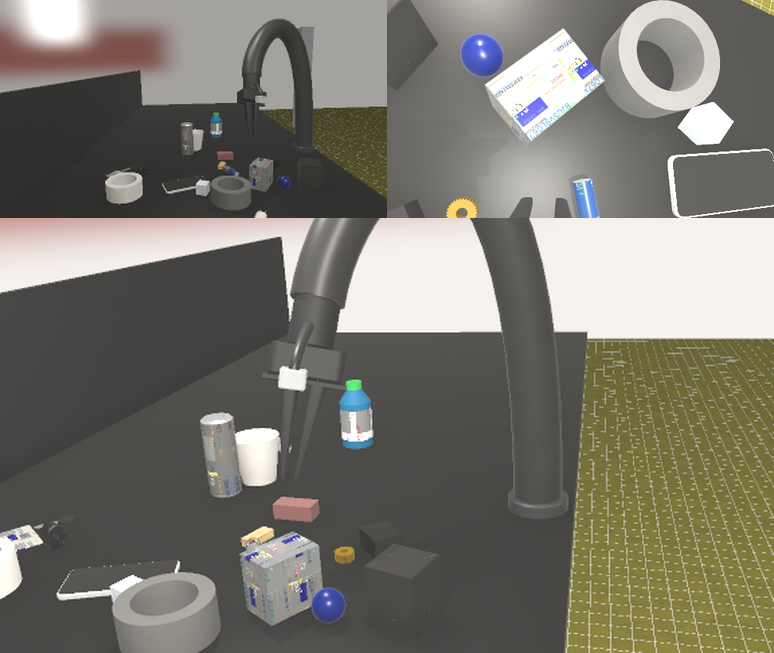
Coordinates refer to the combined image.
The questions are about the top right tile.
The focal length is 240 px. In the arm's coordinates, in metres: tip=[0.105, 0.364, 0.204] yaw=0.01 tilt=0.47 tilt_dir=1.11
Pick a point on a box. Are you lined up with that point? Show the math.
Box: pixel (542, 86)
Where the gripper would land: (526, 178)
Gap right in the image ≈ 0.005 m
Gap up in the image ≈ 0.075 m
Image right, in the arm's axes = (cos(yaw), sin(yaw)) = (cos(0.01), sin(0.01)) = (1.000, 0.010)
Image up, in the arm's axes = (-sin(yaw), cos(yaw)) = (-0.010, 1.000)
Move = gap right × image right + gap up × image up = 0.005 × (1.000, 0.010) + 0.075 × (-0.010, 1.000) = (0.004, 0.075) m
Target = tip + move = (0.105, 0.364) + (0.004, 0.075) = (0.109, 0.439) m
Distance to move = √(0.004² + 0.075²) = 0.075 m
Lined up (within 0.02 m)? 0.075 ≥ 0.02, so no
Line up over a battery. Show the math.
Battery: pixel (588, 216)
Where the gripper would land: (526, 178)
Gap right in the image ≈ 0.060 m
Gap up in the image ≈ -0.035 m
Image right, in the arm's axes = (cos(yaw), sin(yaw)) = (cos(0.01), sin(0.01)) = (1.000, 0.010)
Image up, in the arm's axes = (-sin(yaw), cos(yaw)) = (-0.010, 1.000)
Move = gap right × image right + gap up × image up = 0.060 × (1.000, 0.010) + (-0.035) × (-0.010, 1.000) = (0.060, -0.034) m
Target = tip + move = (0.105, 0.364) + (0.060, -0.034) = (0.165, 0.330) m
Distance to move = √(0.060² + (-0.034)²) = 0.069 m
Lined up already (within 0.02 m)? 0.069 ≥ 0.02, so no
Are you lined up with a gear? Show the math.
Gear: pixel (458, 217)
Where the gripper would land: (526, 178)
Gap right in the image ≈ -0.062 m
Gap up in the image ≈ -0.035 m
Image right, in the arm's axes = (cos(yaw), sin(yaw)) = (cos(0.01), sin(0.01)) = (1.000, 0.010)
Image up, in the arm's axes = (-sin(yaw), cos(yaw)) = (-0.010, 1.000)
Move = gap right × image right + gap up × image up = -0.062 × (1.000, 0.010) + (-0.035) × (-0.010, 1.000) = (-0.062, -0.036) m
Target = tip + move = (0.105, 0.364) + (-0.062, -0.036) = (0.043, 0.328) m
Distance to move = √((-0.062)² + (-0.036)²) = 0.072 m
Lined up (within 0.02 m)? 0.072 ≥ 0.02, so no
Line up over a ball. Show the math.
Ball: pixel (482, 55)
Where the gripper would land: (526, 178)
Gap right in the image ≈ -0.045 m
Gap up in the image ≈ 0.110 m
Image right, in the arm's axes = (cos(yaw), sin(yaw)) = (cos(0.01), sin(0.01)) = (1.000, 0.010)
Image up, in the arm's axes = (-sin(yaw), cos(yaw)) = (-0.010, 1.000)
Move = gap right × image right + gap up × image up = -0.045 × (1.000, 0.010) + 0.110 × (-0.010, 1.000) = (-0.046, 0.110) m
Target = tip + move = (0.105, 0.364) + (-0.046, 0.110) = (0.059, 0.474) m
Distance to move = √((-0.046)² + 0.110²) = 0.119 m
Lined up already (within 0.02 m)? 0.119 ≥ 0.02, so no
